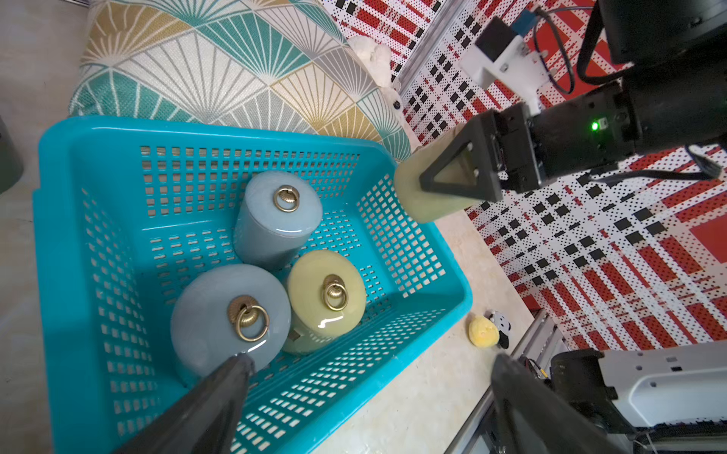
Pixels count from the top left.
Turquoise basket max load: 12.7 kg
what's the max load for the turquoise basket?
12.7 kg

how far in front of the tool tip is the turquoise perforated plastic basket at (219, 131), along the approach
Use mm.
192 millimetres

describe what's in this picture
A robot arm holds a pale yellow object beside a turquoise perforated basket containing three lidded canisters with ring pulls, with a fan-patterned cushion or fabric behind it and a red and white patterned surface to the right.

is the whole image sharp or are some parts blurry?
mostly sharp, blurry near bottom edge

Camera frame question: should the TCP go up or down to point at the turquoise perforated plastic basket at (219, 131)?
up

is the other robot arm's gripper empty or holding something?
holding something

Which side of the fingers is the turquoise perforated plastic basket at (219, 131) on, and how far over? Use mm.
140 millimetres to the left

